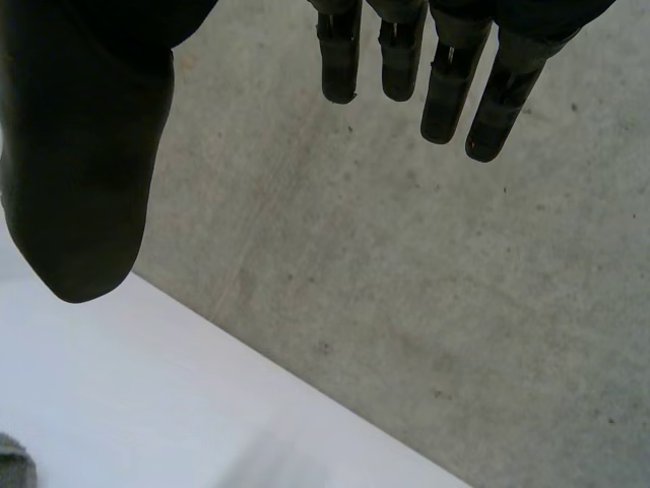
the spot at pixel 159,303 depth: 73 cm
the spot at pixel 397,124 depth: 65 cm
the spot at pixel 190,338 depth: 67 cm
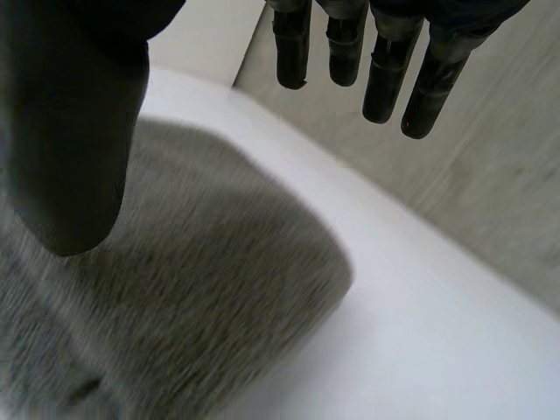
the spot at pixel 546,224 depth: 52 cm
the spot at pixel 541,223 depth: 53 cm
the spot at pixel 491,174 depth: 56 cm
